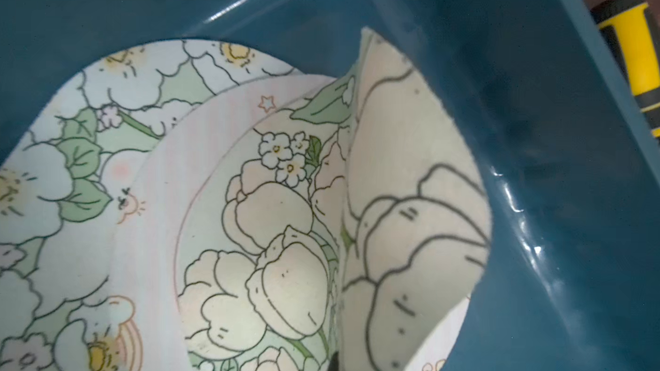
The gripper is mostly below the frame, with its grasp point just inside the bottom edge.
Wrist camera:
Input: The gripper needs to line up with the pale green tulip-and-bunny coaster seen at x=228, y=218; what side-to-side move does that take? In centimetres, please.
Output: left 6.0 centimeters
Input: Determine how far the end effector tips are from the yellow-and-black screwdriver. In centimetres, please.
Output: 20.7 centimeters
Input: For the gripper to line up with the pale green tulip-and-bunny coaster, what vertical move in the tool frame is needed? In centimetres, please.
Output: up 0.9 centimeters
